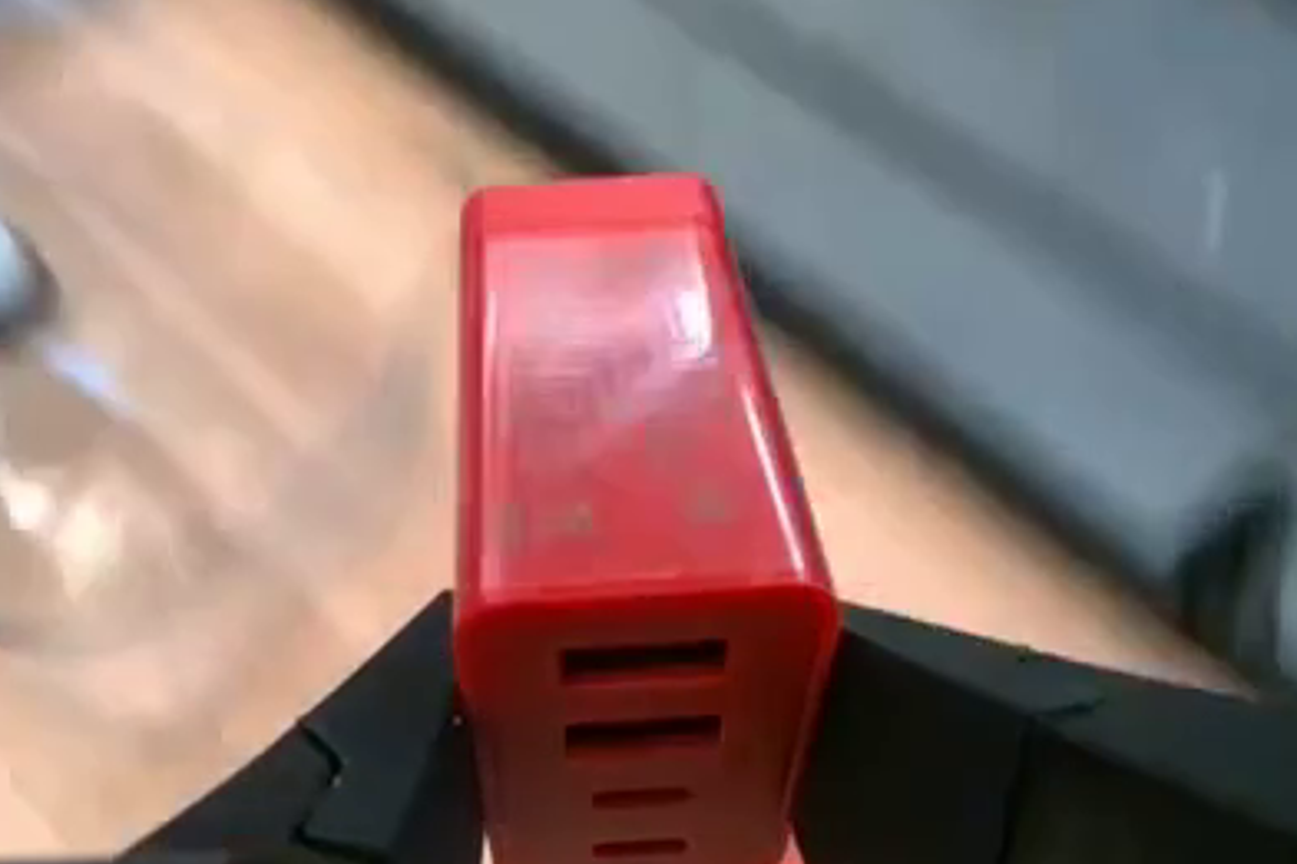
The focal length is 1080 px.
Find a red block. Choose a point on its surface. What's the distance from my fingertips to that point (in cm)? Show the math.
Where the fingertips would meet: pixel (639, 641), depth ≈ 10.9 cm
Red block: pixel (623, 428), depth ≈ 8.6 cm
Forward = object depth - fingertip depth = 8.6 - 10.9 = -2.3 cm
Right of the fingertips ≈ -0.3 cm
Down from the fingertips ≈ -2.1 cm
Straight-line distance = sqrt(forward^2 + right^2 + down^2) = sqrt((-2.3)^2 + (-0.3)^2 + (-2.1)^2) = 3.1 cm
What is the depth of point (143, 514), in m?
0.344
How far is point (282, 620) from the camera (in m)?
0.331
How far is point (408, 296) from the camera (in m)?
0.405
